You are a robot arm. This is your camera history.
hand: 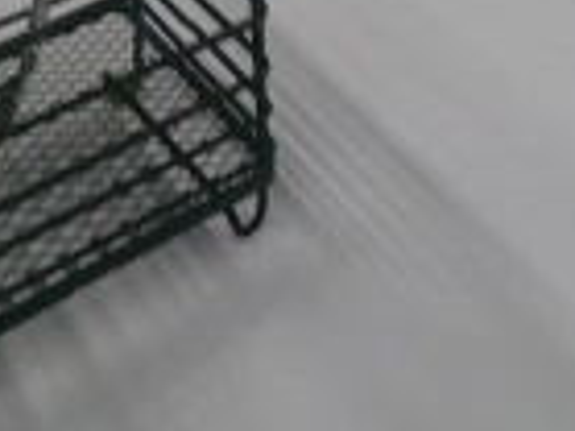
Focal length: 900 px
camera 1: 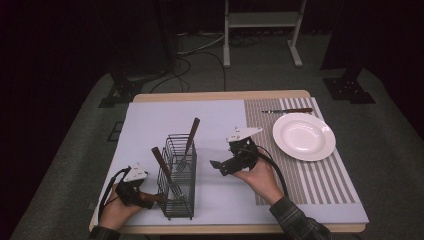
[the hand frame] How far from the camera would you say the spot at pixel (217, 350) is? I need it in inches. The z-distance from the camera to the spot at pixel (217, 350) is 8.6 inches.
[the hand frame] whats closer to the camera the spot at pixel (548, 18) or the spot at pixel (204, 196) Of the spot at pixel (548, 18) and the spot at pixel (204, 196), the one in front from the camera's view is the spot at pixel (204, 196).
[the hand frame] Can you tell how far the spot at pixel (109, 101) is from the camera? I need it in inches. The spot at pixel (109, 101) is at a depth of 10.3 inches.
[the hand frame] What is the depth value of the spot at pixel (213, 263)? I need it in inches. The distance from the camera to the spot at pixel (213, 263) is 9.2 inches.
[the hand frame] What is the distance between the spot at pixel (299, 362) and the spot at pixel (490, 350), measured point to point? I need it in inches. The spot at pixel (490, 350) lies at a distance from the spot at pixel (299, 362) of about 1.8 inches.
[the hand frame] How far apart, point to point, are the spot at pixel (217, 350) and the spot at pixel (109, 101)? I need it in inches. Measured point to point, the spot at pixel (217, 350) and the spot at pixel (109, 101) are 3.4 inches apart.
